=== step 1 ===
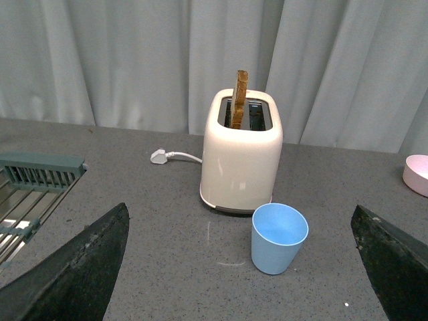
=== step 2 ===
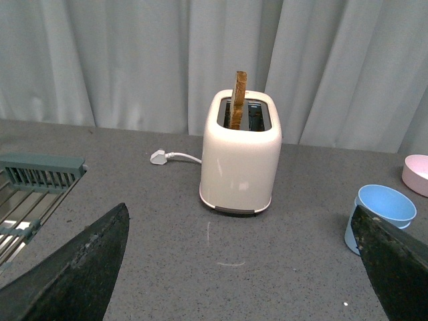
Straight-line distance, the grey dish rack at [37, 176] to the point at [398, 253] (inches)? 27.5 inches
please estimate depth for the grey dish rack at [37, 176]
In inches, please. 23.8 inches
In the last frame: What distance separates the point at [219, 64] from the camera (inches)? 25.0 inches
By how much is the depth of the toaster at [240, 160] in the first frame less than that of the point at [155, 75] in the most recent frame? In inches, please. 9.8 inches
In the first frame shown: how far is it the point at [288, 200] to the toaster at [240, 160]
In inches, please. 6.9 inches
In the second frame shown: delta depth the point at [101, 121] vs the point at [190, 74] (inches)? 4.5 inches
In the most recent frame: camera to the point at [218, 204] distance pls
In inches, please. 18.6 inches
